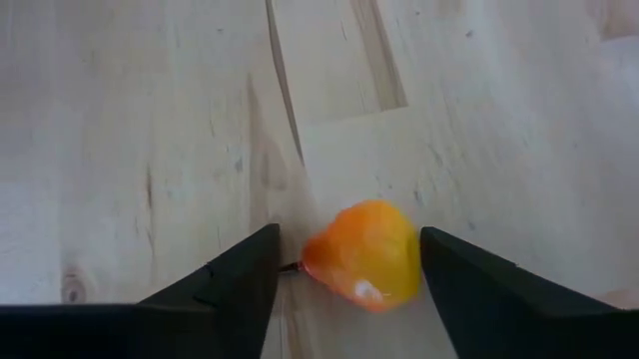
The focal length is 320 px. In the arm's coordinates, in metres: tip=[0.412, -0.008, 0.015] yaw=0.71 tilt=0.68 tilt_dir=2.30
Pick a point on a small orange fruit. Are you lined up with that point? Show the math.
Small orange fruit: at (363, 253)
Where the gripper would land if lowered straight down: (352, 238)
Error right in the image: about 0.001 m
Error up in the image: about -0.008 m
Image right, in the arm's axes = (cos(yaw), sin(yaw)) = (cos(0.71), sin(0.71)) = (0.758, 0.652)
Image up, in the arm's axes = (-sin(yaw), cos(yaw)) = (-0.652, 0.758)
Move = error right * image right + error up * image up = 0.001 * (0.758, 0.652) + (-0.008) * (-0.652, 0.758) = (0.006, -0.005) m
Goal = tip + move = (0.412, -0.008) + (0.006, -0.005) = (0.418, -0.013) m
Distance to move = sqrt(0.006^2 + (-0.005)^2) = 0.008 m
Lined up (within 0.02 m)? 0.008 < 0.02, so yes
